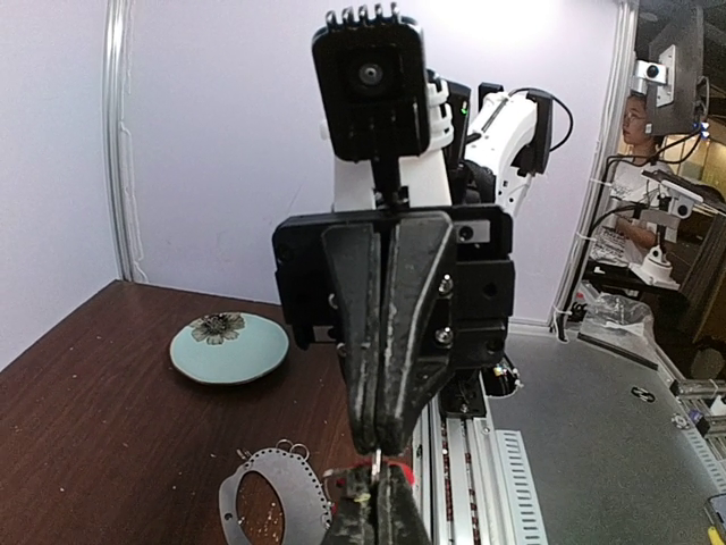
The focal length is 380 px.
When pixel x=517, y=527 and pixel x=340, y=87 are compared by camera distance, the farther is pixel x=517, y=527.
Measured point to point, pixel x=472, y=361 and pixel x=563, y=422 are forty-seven centimetres apart.
Measured from the camera, pixel x=213, y=309 is seventy-two centimetres away.
